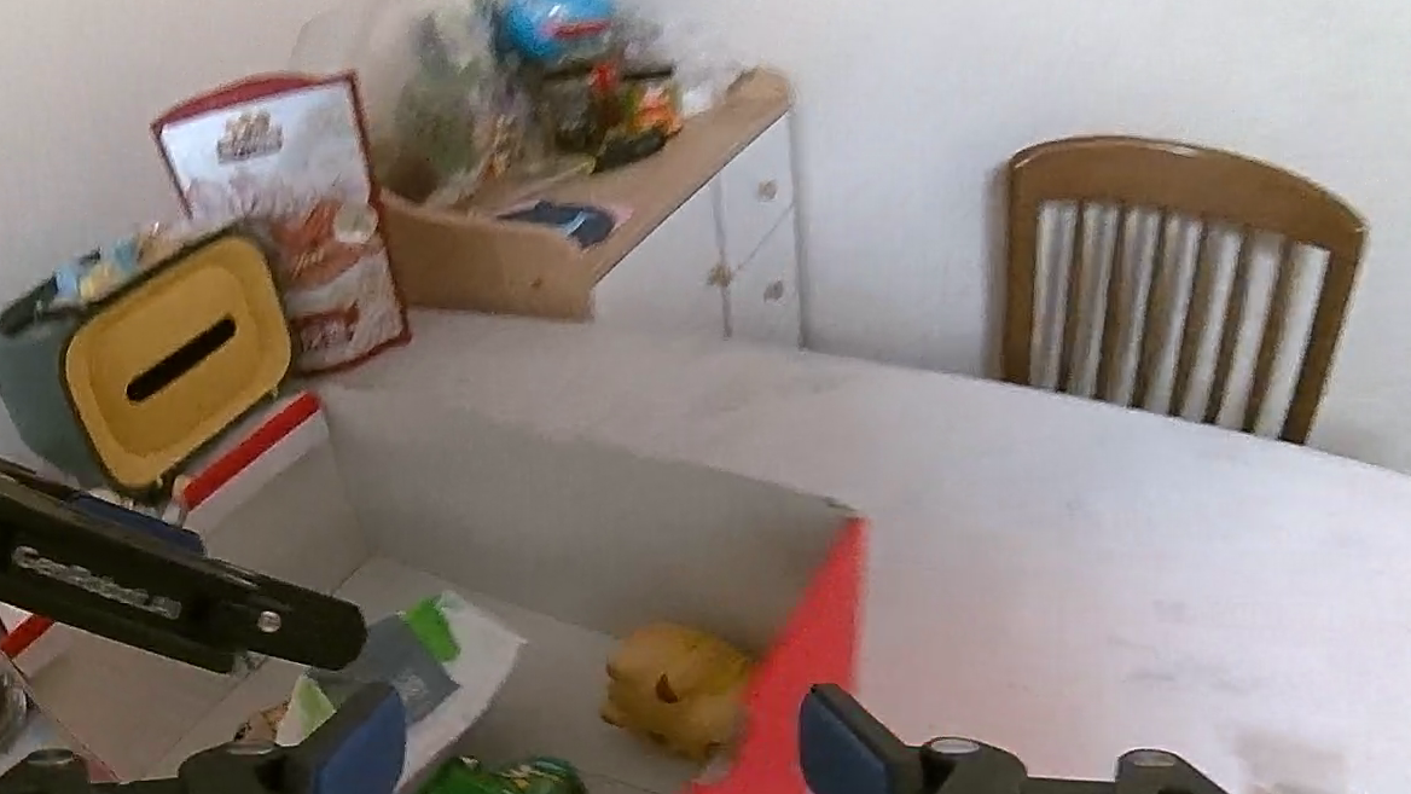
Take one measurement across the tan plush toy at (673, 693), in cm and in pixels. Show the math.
True size ≈ 4.7 cm
Opposite edges: (653, 740), (701, 632)
Size in pixels = √((701 − 653)² + (740 − 632)²) = 118 px
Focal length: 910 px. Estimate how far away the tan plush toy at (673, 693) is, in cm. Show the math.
Depth = focal length × true size / size in pixels = 910 × 4.7 / 118 = 36.2 cm
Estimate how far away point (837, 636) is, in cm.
31.5
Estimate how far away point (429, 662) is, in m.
0.345
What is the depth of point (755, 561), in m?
0.344
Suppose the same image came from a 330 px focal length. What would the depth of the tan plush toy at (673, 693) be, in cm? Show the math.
Depth = focal length × true size / size in pixels = 330 × 4.7 / 118 = 13.1 cm
